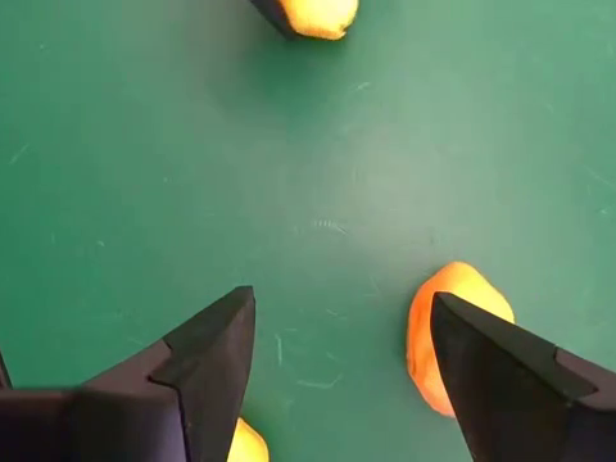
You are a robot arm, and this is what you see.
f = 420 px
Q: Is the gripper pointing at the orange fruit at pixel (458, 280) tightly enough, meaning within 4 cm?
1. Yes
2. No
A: 2
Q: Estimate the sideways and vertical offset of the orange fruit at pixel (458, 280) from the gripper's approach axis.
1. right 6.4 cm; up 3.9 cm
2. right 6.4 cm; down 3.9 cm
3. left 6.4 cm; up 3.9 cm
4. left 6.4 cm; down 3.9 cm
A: 2
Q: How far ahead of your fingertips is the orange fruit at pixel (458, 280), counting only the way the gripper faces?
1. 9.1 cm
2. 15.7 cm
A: 1
